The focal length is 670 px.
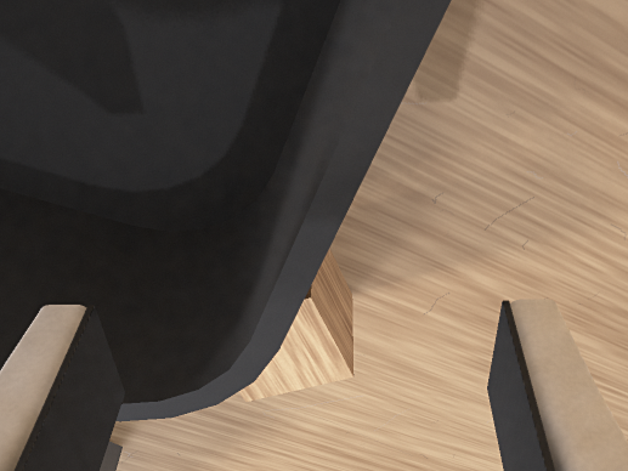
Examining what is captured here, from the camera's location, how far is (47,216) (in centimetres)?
19.2

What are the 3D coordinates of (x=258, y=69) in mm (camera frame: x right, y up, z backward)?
(-14, 41, -168)

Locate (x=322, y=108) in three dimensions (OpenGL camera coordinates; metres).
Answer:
(0.002, 0.026, -0.135)

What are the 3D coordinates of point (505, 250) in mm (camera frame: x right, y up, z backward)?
(60, -5, -206)

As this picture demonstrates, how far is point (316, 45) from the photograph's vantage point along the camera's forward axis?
6.44 inches

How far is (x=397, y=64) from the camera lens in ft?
0.326

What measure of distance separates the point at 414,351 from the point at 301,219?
13.0 centimetres

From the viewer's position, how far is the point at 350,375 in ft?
0.634

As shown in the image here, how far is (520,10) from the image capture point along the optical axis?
159 mm

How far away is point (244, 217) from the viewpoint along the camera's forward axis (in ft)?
0.629

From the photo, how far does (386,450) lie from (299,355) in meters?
0.111

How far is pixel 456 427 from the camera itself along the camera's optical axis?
26.6 cm

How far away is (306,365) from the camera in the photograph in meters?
0.191

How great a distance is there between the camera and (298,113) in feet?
0.566
